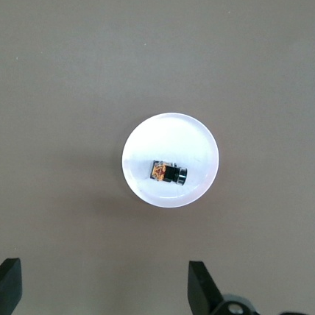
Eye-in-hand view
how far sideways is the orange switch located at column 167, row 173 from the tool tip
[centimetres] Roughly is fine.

9 centimetres right

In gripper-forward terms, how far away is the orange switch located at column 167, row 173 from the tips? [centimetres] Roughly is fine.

38 centimetres

